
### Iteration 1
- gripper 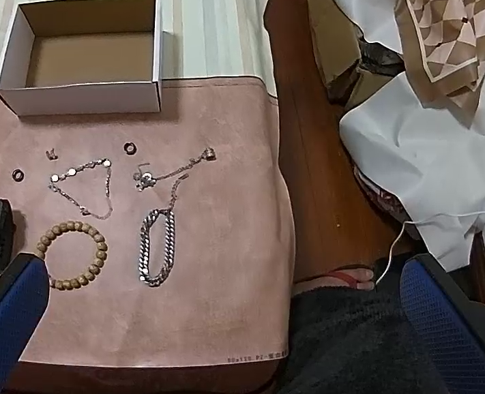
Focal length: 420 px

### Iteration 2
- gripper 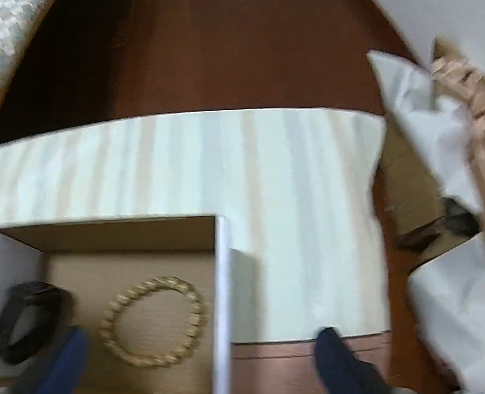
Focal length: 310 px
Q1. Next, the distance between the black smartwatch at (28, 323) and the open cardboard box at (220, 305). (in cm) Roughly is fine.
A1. about 15 centimetres

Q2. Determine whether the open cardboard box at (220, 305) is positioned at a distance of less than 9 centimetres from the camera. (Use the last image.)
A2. no

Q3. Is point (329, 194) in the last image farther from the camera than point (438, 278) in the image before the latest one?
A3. yes

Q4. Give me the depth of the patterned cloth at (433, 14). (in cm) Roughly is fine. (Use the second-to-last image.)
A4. about 74 centimetres

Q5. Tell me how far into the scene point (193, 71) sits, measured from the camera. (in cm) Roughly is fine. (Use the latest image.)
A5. about 94 centimetres

